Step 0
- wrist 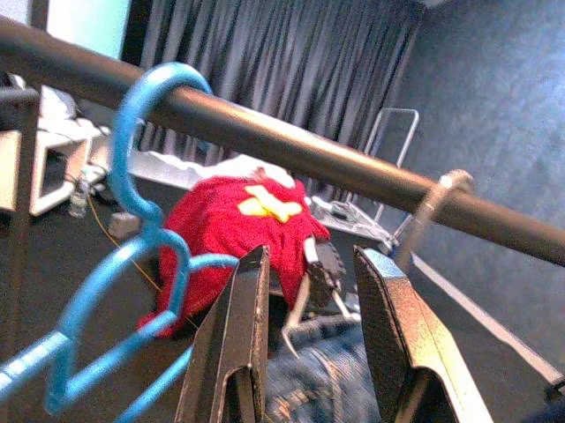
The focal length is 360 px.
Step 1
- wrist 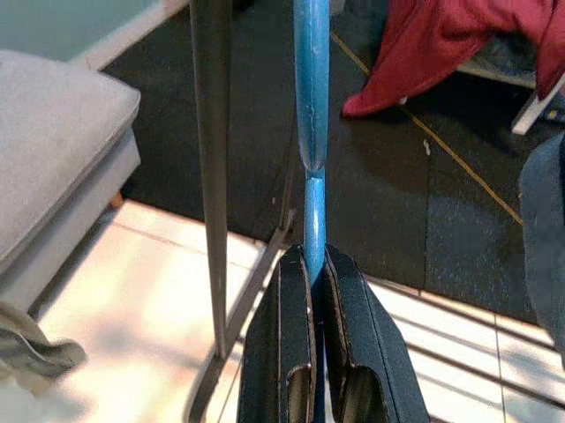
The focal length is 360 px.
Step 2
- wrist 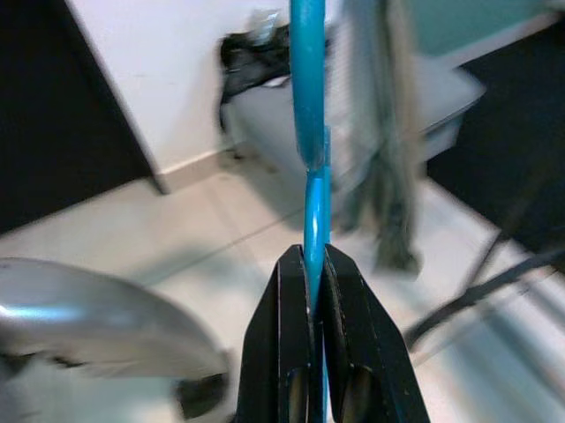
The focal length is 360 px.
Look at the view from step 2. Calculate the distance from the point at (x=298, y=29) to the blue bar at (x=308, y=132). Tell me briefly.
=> About 0.9 inches apart.
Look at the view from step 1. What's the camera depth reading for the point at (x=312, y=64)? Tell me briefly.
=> Roughly 3.1 inches.
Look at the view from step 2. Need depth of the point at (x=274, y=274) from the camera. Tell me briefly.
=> Its depth is about 3.4 inches.
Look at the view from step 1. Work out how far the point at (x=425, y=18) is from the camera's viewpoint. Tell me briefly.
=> It's 38.0 inches away.
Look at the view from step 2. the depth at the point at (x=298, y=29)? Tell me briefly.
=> It's roughly 2.9 inches from the lens.
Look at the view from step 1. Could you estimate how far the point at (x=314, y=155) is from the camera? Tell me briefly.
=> The camera is 3.7 inches from the point at (x=314, y=155).
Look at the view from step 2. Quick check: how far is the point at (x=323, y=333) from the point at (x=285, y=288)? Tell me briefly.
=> My estimate is 0.5 inches.
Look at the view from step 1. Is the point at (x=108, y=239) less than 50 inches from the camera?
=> Yes.
